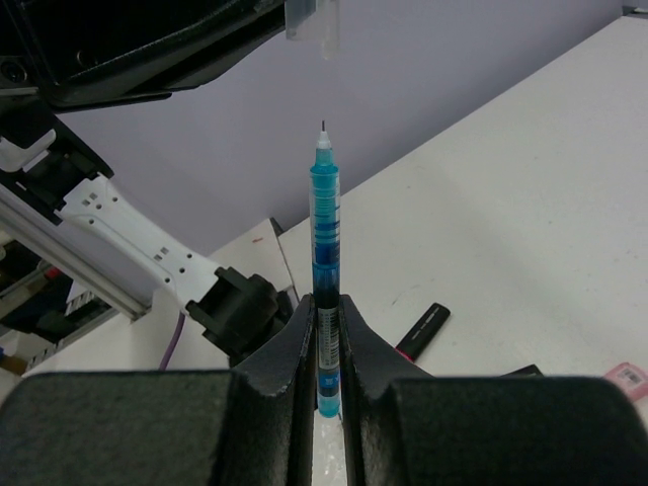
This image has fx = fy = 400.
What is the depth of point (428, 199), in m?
0.595
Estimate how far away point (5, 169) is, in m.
0.403
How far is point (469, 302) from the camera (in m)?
0.454
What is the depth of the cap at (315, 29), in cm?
9.8
